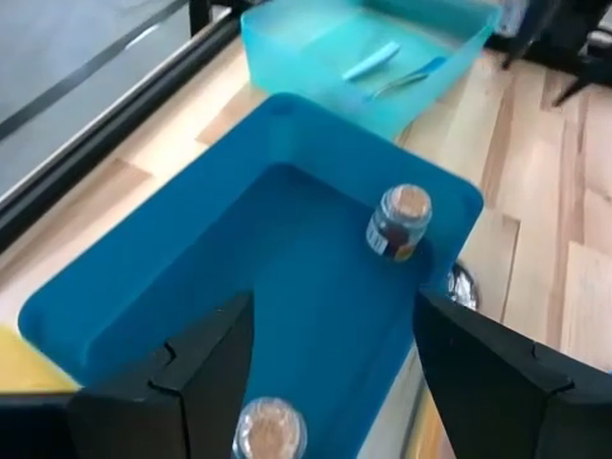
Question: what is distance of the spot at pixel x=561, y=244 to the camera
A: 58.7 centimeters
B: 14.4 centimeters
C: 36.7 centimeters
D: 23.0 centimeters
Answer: C

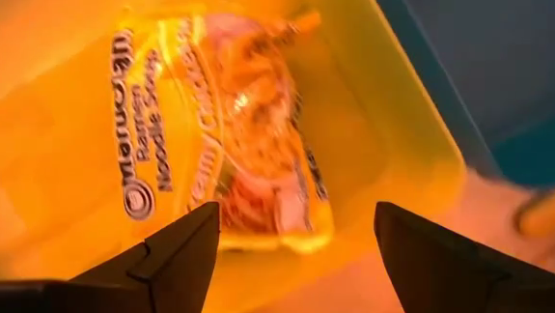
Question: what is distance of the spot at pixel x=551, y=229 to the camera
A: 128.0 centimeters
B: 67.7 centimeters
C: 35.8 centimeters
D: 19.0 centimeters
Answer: D

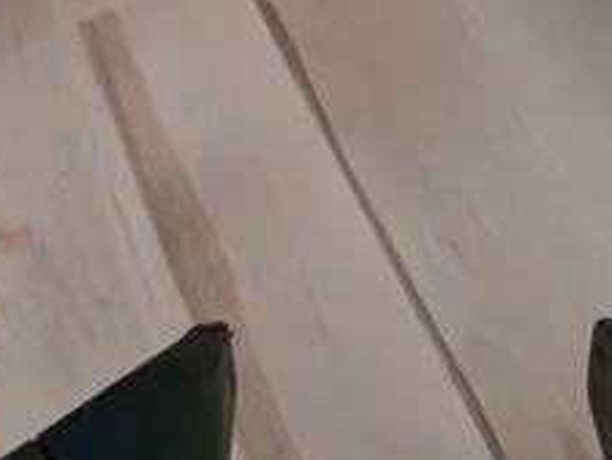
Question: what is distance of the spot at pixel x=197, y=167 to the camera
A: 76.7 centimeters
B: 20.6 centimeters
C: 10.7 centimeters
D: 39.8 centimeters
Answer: B

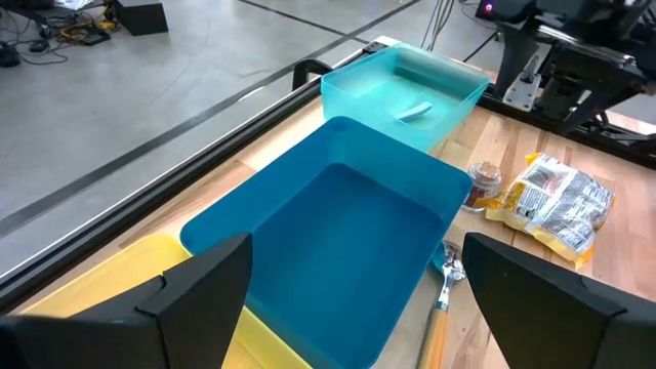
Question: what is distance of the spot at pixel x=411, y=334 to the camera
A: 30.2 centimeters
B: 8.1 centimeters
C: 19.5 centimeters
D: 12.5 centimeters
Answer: A

